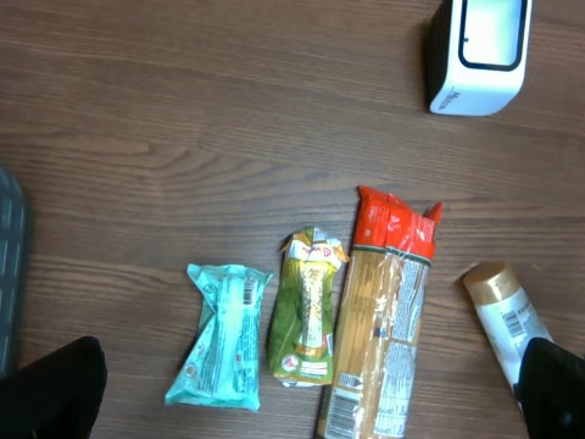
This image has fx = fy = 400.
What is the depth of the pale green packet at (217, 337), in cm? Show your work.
Physical size: about 12.1 cm
Edges: (211, 405), (224, 266)
Apparent size = sqrt((224 - 211)^2 + (405 - 266)^2) = 140 px
Distance = focal length * physical size / apparent size = 400 * 12.1 / 140 = 34.6 cm
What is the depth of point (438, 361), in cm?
41.0
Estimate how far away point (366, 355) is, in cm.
35.8
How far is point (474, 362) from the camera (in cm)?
41.6
